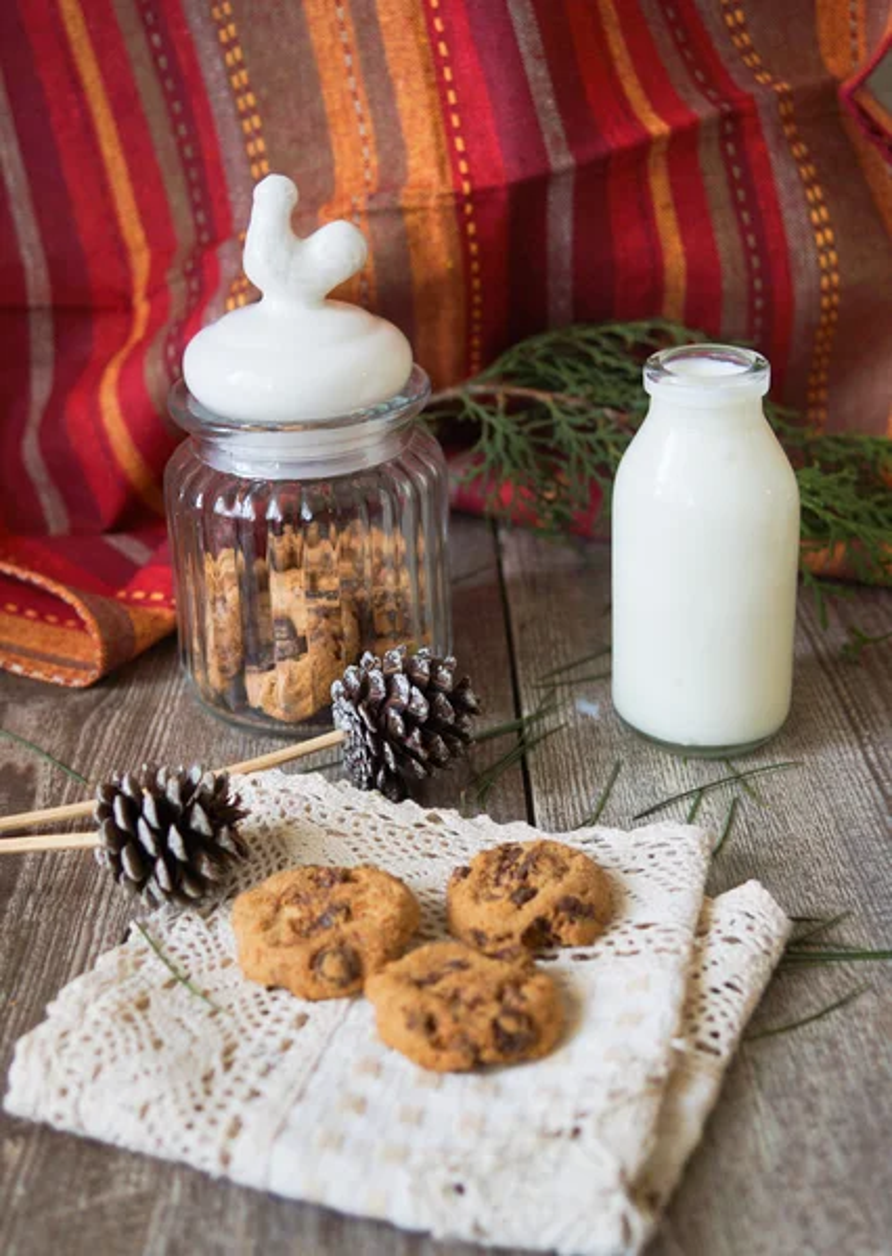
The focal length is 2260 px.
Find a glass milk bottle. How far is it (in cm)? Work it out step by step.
Pixel: (706, 559)
Edges: (702, 752), (706, 346)
Size in the image = sqrt((706 - 702)^2 + (752 - 346)^2) = 406 px
Actual size ≈ 13.8 cm
Depth = focal length * actual size / size in the image = 2260 * 13.8 / 406 = 76.8 cm
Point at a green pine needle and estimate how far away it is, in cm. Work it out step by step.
Pixel: (715, 786)
Edges: (633, 817), (796, 760)
Size in the image = sqrt((796 - 633)^2 + (817 - 760)^2) = 173 px
Actual size ≈ 6.0 cm
Depth = focal length * actual size / size in the image = 2260 * 6.0 / 173 = 78.4 cm
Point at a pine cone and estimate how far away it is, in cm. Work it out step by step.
Pixel: (403, 719)
Edges: (352, 781), (451, 658)
Size in the image = sqrt((451 - 352)^2 + (781 - 658)^2) = 158 px
Actual size ≈ 5.3 cm
Depth = focal length * actual size / size in the image = 2260 * 5.3 / 158 = 75.8 cm
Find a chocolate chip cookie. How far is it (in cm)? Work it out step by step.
Pixel: (465, 1007)
Edges: (367, 997), (562, 1016)
Size in the image = sqrt((562 - 367)^2 + (1016 - 997)^2) = 196 px
Actual size ≈ 5.5 cm
Depth = focal length * actual size / size in the image = 2260 * 5.5 / 196 = 63.4 cm
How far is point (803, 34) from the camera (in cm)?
93.7
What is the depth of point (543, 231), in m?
0.943
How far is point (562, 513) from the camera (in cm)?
94.4
